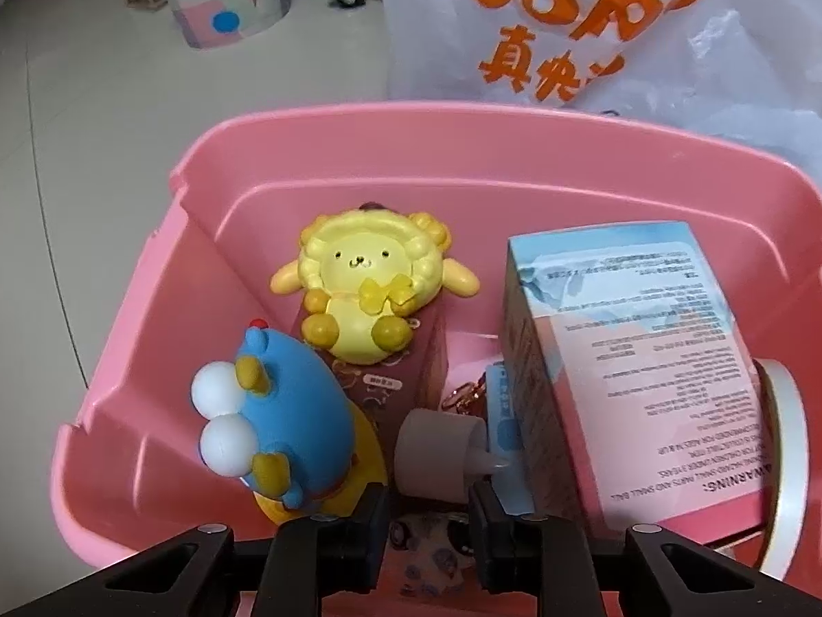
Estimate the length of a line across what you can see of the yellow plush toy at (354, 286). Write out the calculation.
Real size ≈ 6.9 cm
Edge pixels: (303, 320), (446, 226)
Apparent size = sqrt((446 - 303)^2 + (320 - 226)^2) = 171 px
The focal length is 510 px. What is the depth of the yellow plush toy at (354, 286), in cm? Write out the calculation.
Distance = focal length * real size / apparent size = 510 * 6.9 / 171 = 20.6 cm
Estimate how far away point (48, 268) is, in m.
0.381
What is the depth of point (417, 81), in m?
0.326
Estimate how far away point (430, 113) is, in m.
0.185
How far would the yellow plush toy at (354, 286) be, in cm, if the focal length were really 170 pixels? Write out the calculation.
Distance = focal length * real size / apparent size = 170 * 6.9 / 171 = 6.9 cm
